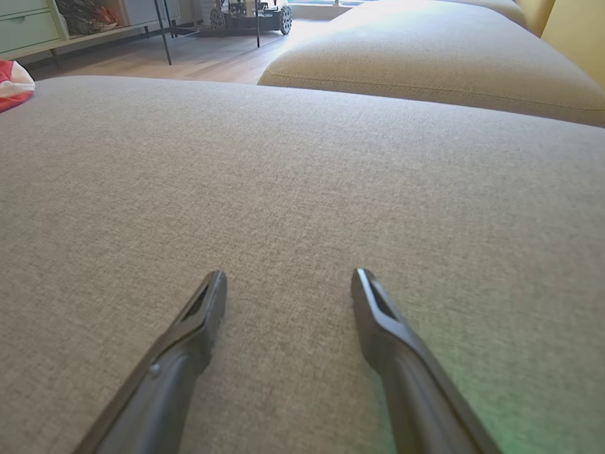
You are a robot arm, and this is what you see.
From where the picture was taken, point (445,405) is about 60 mm away.
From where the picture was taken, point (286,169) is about 167 mm away.
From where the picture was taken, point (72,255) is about 120 mm away.
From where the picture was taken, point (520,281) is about 111 mm away.
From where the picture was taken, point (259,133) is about 205 mm away.
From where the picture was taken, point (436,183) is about 158 mm away.
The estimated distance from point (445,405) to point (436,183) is 119 mm.
